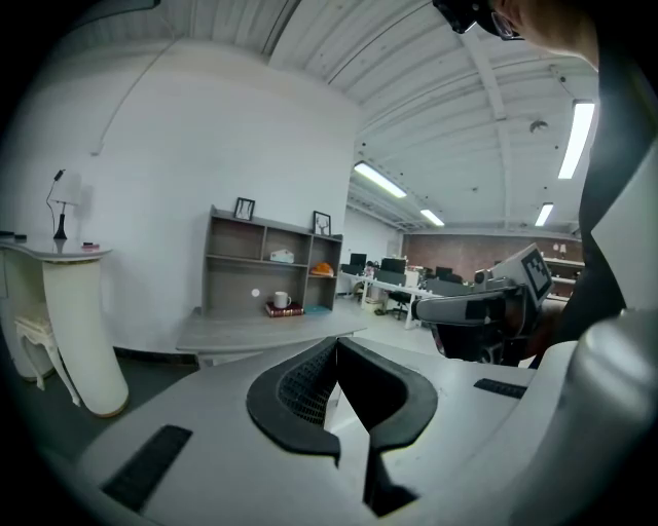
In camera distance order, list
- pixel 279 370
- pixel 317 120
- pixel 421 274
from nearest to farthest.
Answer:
pixel 279 370, pixel 317 120, pixel 421 274

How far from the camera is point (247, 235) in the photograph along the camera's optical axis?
900mm

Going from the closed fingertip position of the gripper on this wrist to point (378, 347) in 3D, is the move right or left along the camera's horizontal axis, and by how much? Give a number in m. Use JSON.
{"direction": "right", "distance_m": 0.022}

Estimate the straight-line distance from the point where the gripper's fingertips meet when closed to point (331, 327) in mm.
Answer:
868

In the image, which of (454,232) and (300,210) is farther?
(454,232)

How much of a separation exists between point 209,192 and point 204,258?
1.330ft

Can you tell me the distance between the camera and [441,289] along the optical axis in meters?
2.209

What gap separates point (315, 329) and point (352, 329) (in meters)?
0.232

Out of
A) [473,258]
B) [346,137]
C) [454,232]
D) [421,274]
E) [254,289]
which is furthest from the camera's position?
[454,232]

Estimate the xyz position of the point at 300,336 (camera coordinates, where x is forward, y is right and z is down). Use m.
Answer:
(0.748, -0.162, 0.380)

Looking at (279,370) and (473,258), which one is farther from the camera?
(473,258)

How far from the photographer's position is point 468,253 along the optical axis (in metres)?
3.763

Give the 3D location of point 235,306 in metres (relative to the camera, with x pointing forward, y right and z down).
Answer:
(0.899, -0.626, 0.286)

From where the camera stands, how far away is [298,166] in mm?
1032

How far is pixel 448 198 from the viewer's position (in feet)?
9.708

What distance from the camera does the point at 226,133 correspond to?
716 mm

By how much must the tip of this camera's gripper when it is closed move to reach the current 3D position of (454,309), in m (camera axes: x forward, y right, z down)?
(0.023, 0.119, -0.005)

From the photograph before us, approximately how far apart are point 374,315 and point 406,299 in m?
0.798

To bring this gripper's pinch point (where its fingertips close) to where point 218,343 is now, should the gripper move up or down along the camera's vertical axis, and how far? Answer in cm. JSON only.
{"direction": "down", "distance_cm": 28.7}

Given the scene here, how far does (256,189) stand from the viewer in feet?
2.937

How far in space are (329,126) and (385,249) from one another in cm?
454.2

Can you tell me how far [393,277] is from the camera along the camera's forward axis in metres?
2.962

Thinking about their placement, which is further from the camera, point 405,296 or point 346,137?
point 405,296

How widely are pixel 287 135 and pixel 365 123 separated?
51.99 inches

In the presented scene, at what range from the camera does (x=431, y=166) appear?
211.5 centimetres

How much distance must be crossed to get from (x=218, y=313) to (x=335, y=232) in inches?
40.28

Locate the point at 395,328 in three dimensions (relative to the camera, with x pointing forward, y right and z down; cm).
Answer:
(263.4, 116.3, 121.2)
